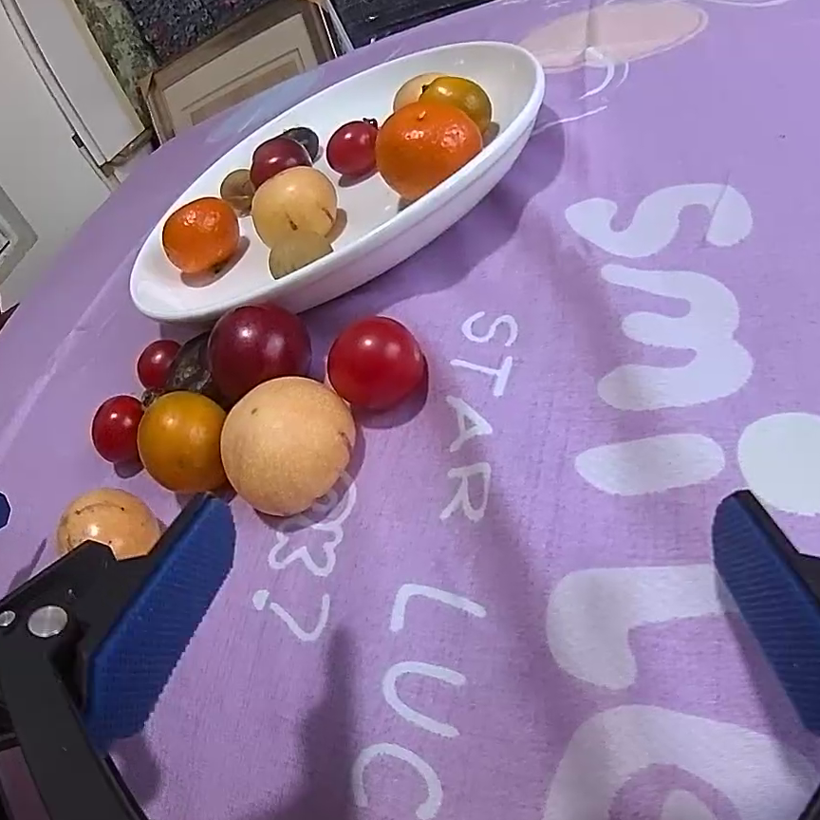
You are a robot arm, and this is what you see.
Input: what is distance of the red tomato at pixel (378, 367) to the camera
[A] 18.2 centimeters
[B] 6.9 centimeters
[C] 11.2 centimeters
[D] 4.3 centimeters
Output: [A] 18.2 centimeters
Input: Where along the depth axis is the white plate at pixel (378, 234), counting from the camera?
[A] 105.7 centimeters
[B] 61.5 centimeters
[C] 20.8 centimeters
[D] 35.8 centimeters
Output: [C] 20.8 centimeters
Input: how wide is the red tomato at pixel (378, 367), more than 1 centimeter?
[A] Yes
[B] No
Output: [A] Yes
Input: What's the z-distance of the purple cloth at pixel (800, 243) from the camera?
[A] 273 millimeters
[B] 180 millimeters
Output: [B] 180 millimeters
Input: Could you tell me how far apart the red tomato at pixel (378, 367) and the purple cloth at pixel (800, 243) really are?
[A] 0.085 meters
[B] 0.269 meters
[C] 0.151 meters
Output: [C] 0.151 meters
